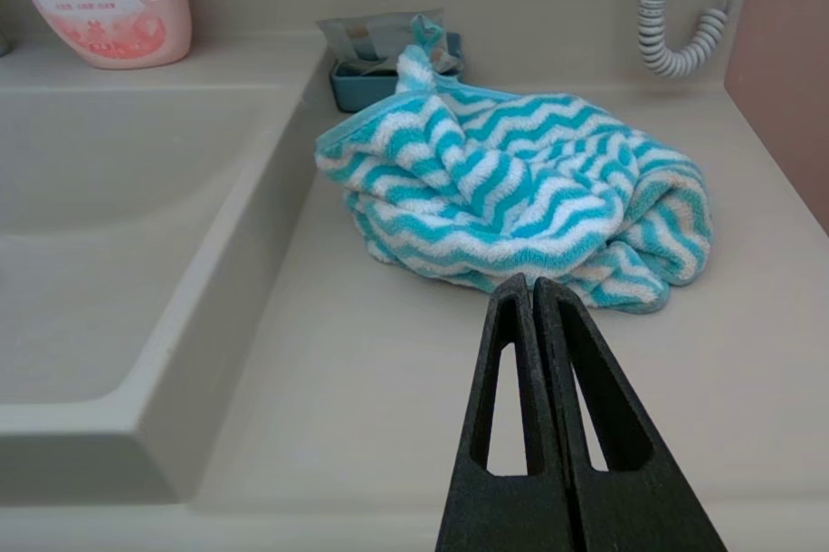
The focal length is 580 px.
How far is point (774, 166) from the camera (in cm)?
45.1
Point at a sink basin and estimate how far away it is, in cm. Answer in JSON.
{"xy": [112, 188], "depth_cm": 47.3}
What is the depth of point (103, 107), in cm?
44.4
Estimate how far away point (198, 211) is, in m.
0.47
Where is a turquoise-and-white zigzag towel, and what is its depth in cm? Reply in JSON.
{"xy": [506, 184], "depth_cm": 30.7}
